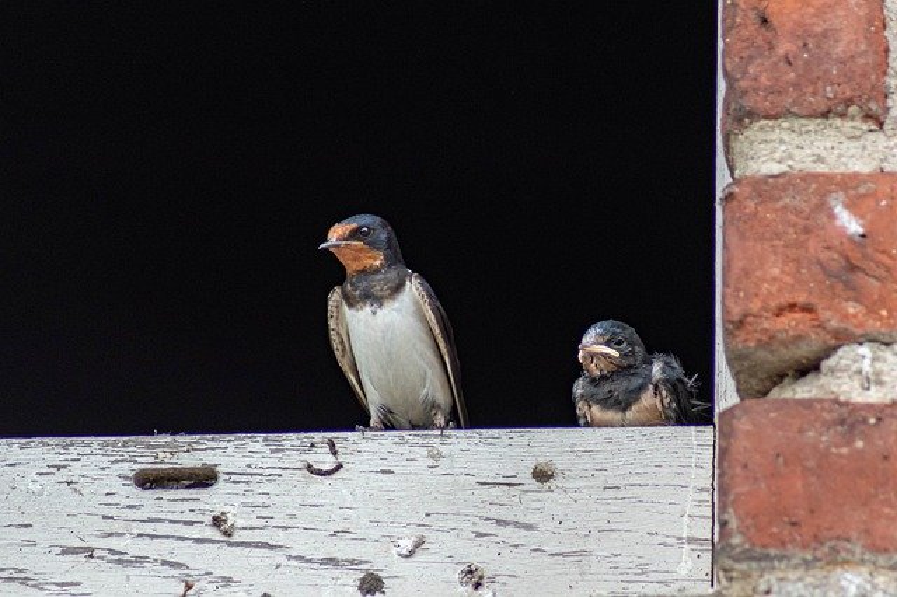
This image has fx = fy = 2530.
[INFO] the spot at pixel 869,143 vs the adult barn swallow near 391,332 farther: adult barn swallow near 391,332
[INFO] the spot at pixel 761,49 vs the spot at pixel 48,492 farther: spot at pixel 48,492
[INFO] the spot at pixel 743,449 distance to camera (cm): 58.4
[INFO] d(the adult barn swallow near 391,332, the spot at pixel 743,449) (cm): 52.0
